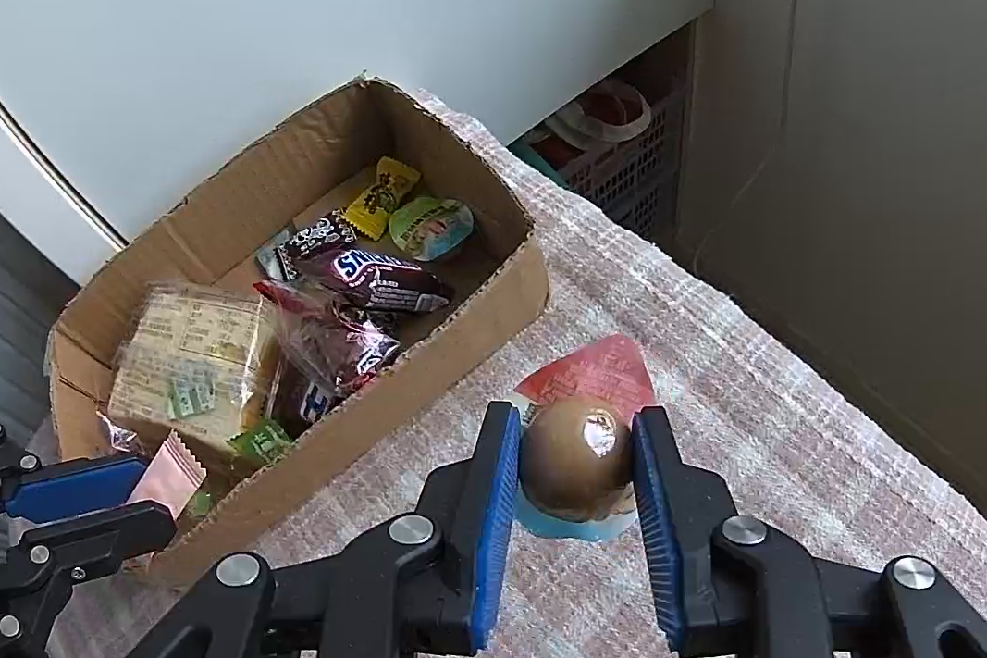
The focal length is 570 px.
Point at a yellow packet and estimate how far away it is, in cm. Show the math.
Position in the image: (392, 183)
Edge pixels: (358, 229), (404, 164)
Apparent span = sqrt((404 - 358)^2 + (229 - 164)^2) = 80 px
True span ≈ 4.6 cm
Distance from the camera = focal length * true span / apparent span = 570 * 4.6 / 80 = 32.8 cm
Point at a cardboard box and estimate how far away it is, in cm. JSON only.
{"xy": [305, 167], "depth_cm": 31.1}
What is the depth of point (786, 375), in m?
0.252
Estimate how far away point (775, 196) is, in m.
0.731
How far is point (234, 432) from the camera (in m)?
0.218
